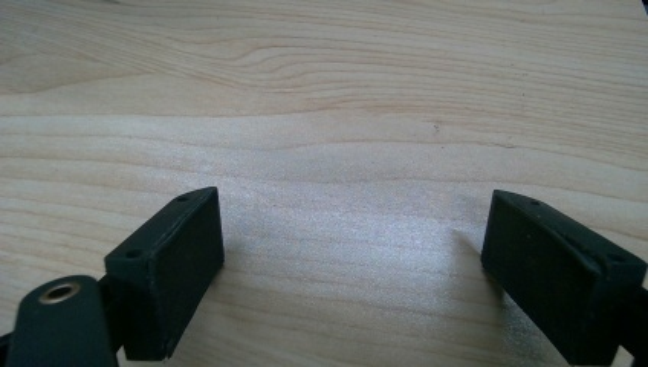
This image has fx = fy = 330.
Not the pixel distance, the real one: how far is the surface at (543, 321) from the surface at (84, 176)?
~5.5 inches
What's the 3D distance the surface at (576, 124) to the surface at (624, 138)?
~0.7 inches
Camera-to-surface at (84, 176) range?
~4.5 inches
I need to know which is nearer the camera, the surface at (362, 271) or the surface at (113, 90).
The surface at (362, 271)
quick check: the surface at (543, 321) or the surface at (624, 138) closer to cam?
The surface at (543, 321)
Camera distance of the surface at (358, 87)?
~5.3 inches
